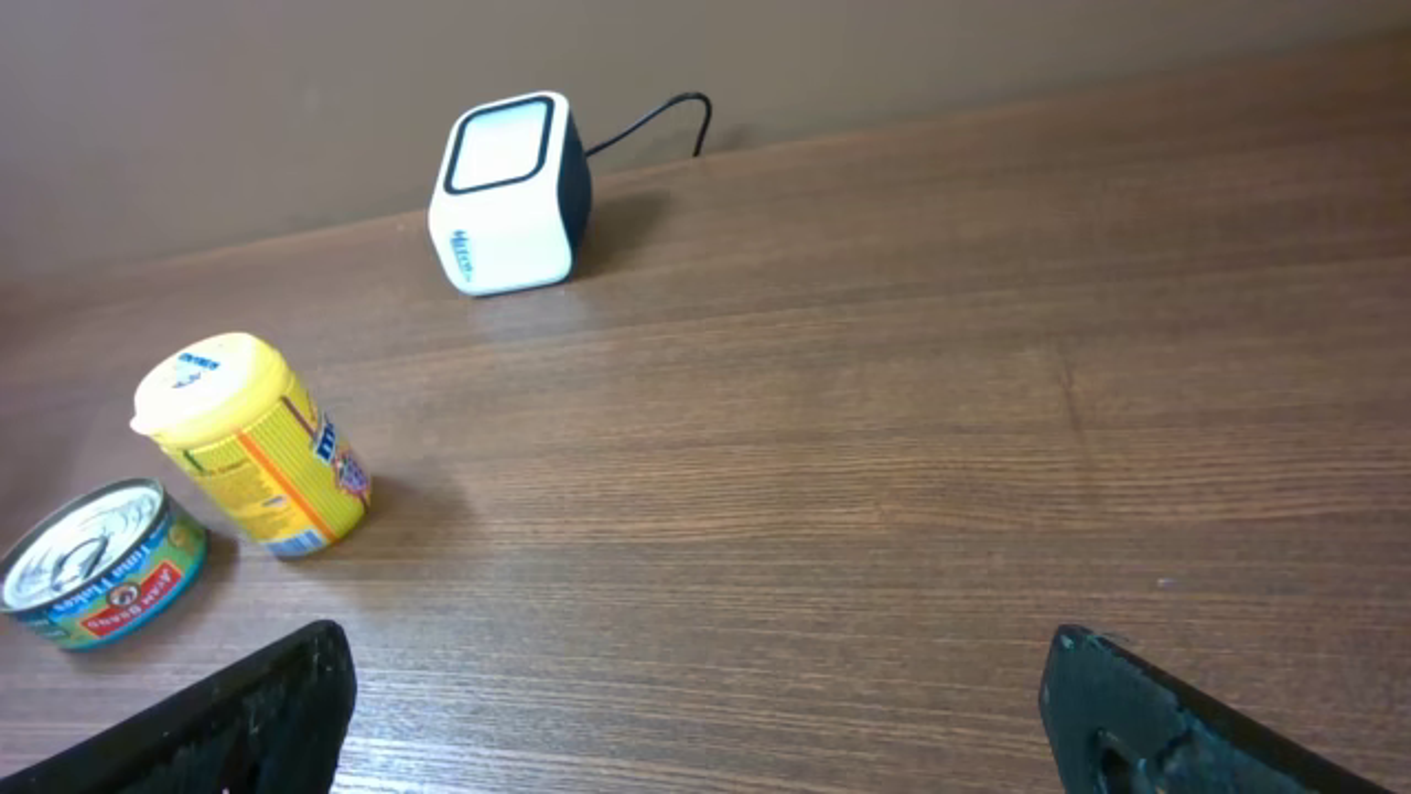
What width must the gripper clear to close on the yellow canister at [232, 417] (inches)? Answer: 2.3 in wide.
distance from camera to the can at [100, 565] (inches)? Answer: The camera is 12.0 in from the can at [100, 565].
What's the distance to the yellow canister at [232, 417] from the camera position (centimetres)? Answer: The camera is 27.6 cm from the yellow canister at [232, 417].
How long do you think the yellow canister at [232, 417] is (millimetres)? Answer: close to 101 mm
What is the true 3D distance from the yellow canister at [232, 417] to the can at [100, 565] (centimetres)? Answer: approx 10.3 cm
